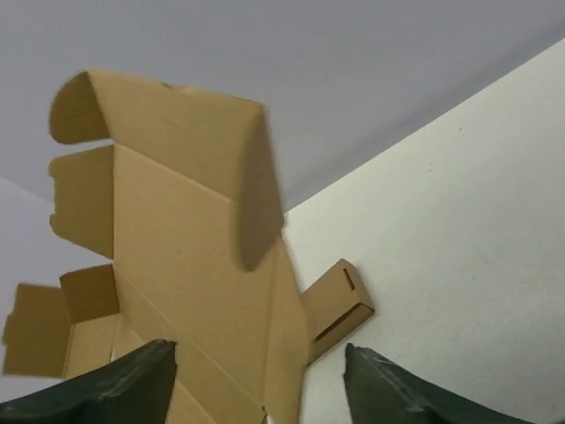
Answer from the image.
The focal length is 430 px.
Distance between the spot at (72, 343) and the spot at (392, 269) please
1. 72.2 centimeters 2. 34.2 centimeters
2
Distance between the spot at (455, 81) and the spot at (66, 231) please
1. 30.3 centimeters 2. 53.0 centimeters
2
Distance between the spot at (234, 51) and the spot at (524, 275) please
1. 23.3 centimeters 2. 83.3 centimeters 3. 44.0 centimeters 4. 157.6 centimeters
3
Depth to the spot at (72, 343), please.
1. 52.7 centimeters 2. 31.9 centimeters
2
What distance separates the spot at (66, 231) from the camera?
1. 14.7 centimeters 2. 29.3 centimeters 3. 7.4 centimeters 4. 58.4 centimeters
2
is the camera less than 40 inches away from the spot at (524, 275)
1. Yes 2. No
1
